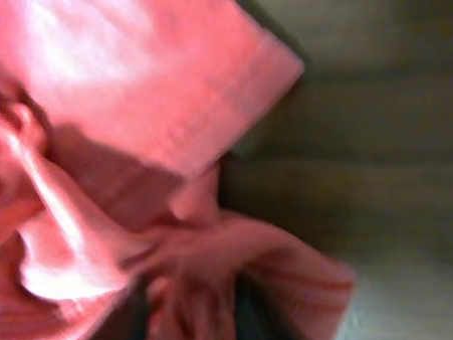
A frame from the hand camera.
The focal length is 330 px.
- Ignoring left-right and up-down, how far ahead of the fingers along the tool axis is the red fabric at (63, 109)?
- 5.6 centimeters.
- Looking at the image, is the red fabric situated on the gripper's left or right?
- Left.
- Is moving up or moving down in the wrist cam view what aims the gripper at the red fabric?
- Up.
